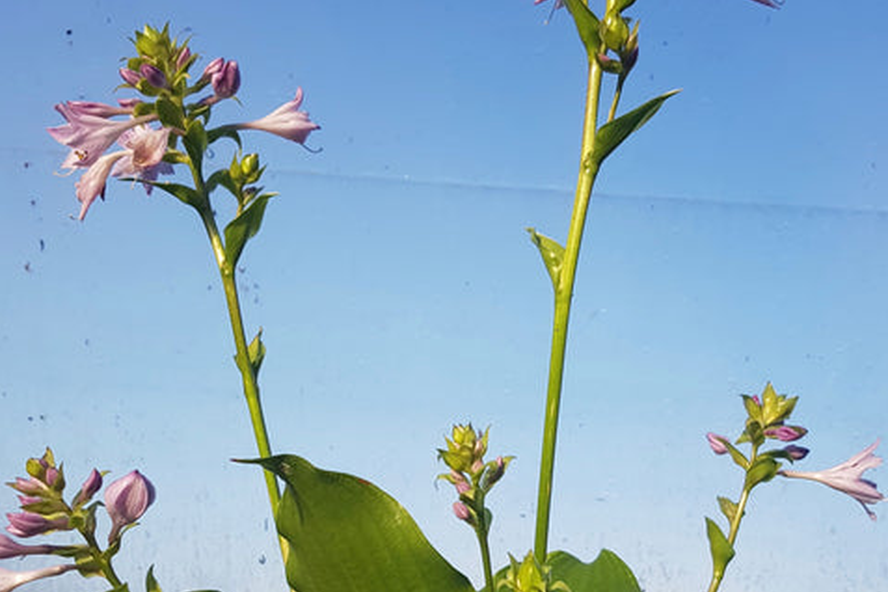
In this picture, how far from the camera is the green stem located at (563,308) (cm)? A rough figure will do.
76 centimeters
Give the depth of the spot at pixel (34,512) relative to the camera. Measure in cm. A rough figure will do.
71 centimeters
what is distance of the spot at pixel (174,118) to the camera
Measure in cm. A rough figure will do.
77 centimeters
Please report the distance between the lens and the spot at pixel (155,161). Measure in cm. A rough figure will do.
77 centimeters
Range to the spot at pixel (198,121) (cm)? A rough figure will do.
77 centimeters
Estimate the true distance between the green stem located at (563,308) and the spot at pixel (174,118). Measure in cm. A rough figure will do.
17 centimeters
